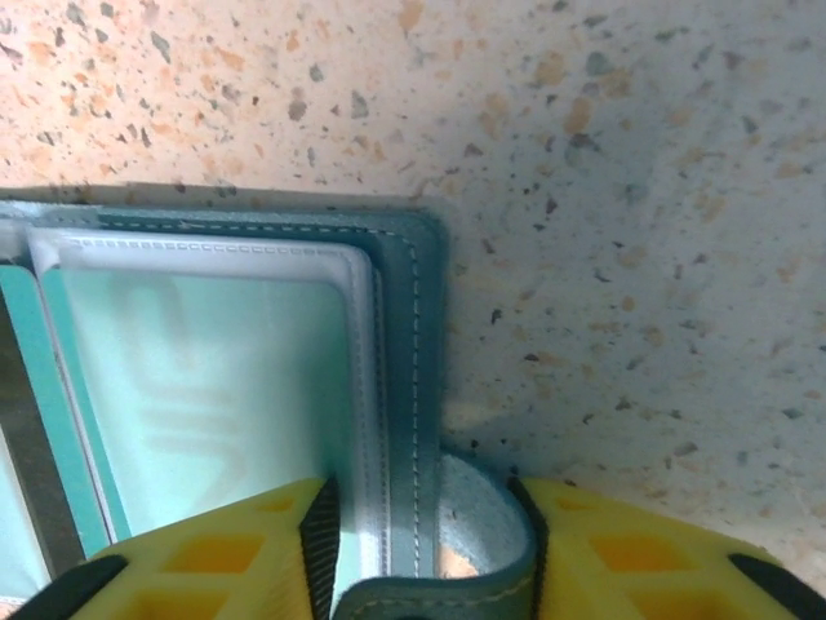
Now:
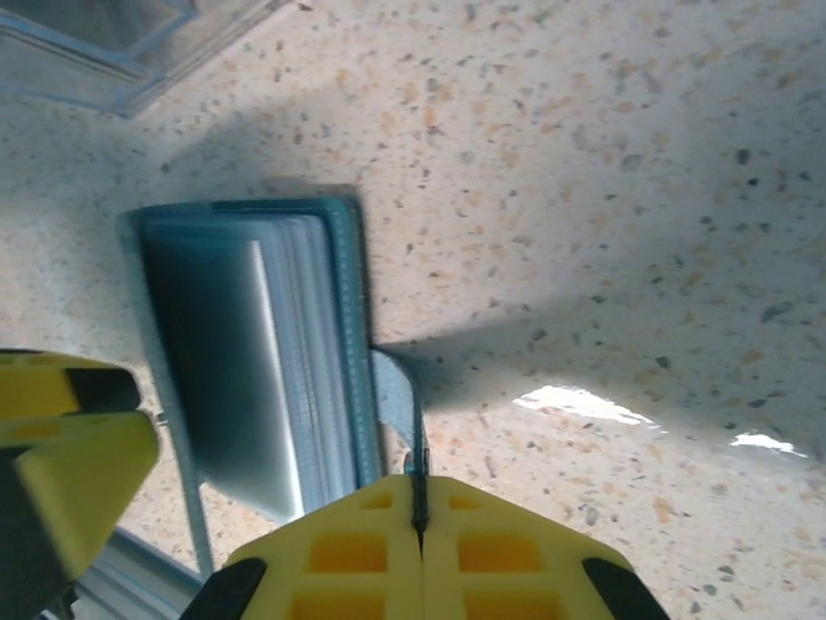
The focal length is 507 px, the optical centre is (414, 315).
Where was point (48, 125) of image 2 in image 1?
out of view
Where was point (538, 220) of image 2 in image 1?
[731, 301]
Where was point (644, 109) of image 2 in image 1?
out of view
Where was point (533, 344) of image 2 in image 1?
[674, 460]
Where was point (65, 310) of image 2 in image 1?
out of view
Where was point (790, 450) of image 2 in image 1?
out of view
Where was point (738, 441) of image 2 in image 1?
out of view
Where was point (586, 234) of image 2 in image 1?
[802, 329]
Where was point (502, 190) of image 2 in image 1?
[683, 252]
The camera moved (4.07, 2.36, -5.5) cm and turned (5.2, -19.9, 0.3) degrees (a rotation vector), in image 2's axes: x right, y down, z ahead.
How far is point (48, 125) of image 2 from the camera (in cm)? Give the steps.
Same point in image 1: out of view, so can't triangulate
Depth ≈ 20.1 cm
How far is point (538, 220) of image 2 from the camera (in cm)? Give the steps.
Same point in image 1: (731, 301)
Lens distortion: small
Corrected for the turn = (731, 301) rotated by (-5.2, 19.9, -0.3) degrees = (1062, 348)
Shift in x = 1062 - 538 = 524 px
Pixels from centre = 1062 - 414 = 648 px
Depth = (focal length · move right - pixels from centre · move ahead) / shift = (507 · 4.07 - 648 · (-5.5)) / 524 = (2063.49 - (-3564)) / 524 = 5627.49 / 524 = 10.7 cm
